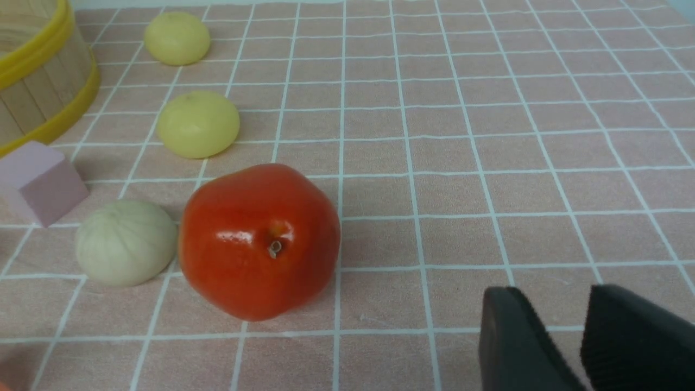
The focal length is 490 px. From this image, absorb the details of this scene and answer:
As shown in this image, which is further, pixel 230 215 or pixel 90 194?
pixel 90 194

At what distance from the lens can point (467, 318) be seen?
266 mm

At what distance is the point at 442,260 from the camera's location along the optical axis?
293mm

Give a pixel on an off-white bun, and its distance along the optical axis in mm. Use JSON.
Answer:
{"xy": [126, 242], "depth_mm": 265}

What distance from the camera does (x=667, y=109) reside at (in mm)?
393

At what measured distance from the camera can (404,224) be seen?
0.314 metres

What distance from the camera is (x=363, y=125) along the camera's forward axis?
38.8 centimetres

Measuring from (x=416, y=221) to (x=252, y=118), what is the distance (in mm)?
167

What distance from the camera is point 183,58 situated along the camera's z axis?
0.446 m

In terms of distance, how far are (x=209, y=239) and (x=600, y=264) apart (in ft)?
0.724

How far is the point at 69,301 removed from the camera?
27.7 cm

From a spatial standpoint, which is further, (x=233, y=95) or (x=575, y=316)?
(x=233, y=95)

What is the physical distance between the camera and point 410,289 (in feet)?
0.918

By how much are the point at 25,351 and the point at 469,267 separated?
243 mm

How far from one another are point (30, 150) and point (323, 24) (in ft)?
0.984

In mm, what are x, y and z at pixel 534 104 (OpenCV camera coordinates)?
(144, -82, 403)

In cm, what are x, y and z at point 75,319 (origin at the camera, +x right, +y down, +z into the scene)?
(-15.4, 6.3, 26.9)

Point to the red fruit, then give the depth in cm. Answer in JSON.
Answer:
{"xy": [259, 241], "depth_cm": 21.3}
